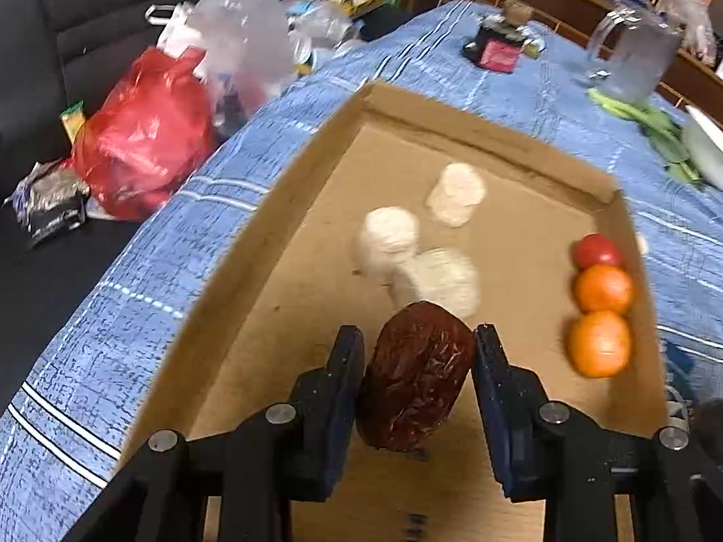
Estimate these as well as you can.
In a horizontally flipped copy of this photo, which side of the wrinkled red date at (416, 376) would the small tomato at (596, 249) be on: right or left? left
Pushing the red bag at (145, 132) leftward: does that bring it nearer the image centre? no
